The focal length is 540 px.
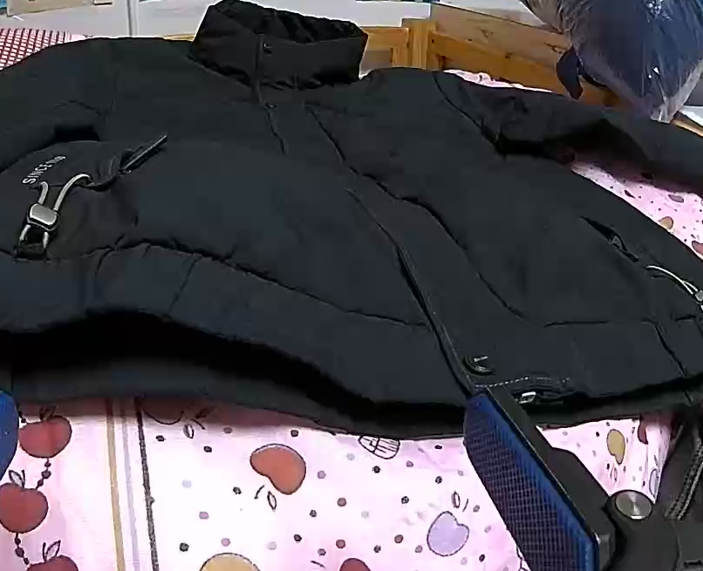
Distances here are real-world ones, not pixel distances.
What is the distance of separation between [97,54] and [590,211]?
577 millimetres

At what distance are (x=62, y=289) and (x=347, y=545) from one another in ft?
0.435

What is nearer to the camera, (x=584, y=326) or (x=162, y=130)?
(x=584, y=326)

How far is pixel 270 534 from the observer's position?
16.8 centimetres

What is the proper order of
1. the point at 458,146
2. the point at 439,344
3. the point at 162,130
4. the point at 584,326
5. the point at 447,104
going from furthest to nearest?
the point at 447,104, the point at 458,146, the point at 162,130, the point at 584,326, the point at 439,344

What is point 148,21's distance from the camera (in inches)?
42.25

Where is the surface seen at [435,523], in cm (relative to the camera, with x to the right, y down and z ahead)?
(3.6, 9.1, 19.3)

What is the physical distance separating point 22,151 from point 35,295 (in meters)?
0.256

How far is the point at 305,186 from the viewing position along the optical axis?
0.266m

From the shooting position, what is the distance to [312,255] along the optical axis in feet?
0.742

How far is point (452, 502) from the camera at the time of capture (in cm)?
19.9

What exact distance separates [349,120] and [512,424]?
0.586 m

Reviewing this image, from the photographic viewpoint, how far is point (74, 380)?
0.166 metres

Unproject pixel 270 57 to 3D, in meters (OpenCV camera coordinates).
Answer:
(-0.101, -0.306, 0.673)

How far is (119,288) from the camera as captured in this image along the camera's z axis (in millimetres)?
163

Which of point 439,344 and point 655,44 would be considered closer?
point 439,344

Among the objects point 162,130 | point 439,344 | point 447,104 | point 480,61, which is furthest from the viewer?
point 480,61

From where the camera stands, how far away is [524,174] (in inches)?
21.02

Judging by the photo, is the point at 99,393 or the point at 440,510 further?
the point at 440,510

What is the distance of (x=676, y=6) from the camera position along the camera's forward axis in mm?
602

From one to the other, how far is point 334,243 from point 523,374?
10.5 centimetres

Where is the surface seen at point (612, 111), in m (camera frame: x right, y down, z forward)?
(0.290, -0.175, 0.511)
